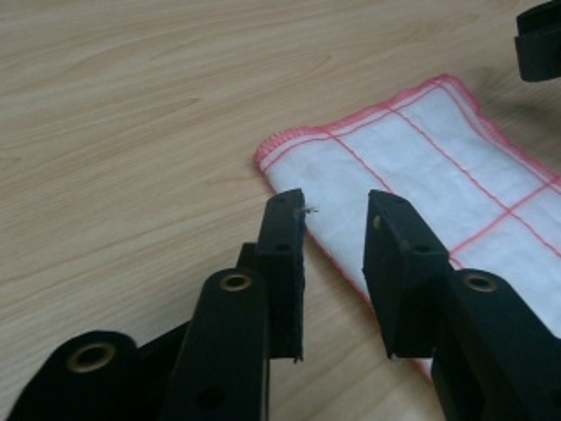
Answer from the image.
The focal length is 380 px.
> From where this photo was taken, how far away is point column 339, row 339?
About 144 mm from the camera.
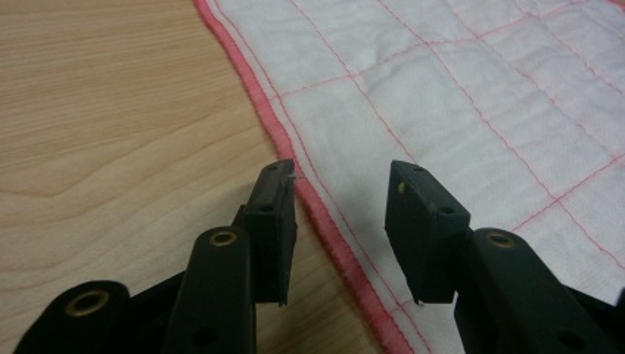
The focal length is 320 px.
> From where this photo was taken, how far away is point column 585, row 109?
About 162 mm from the camera.
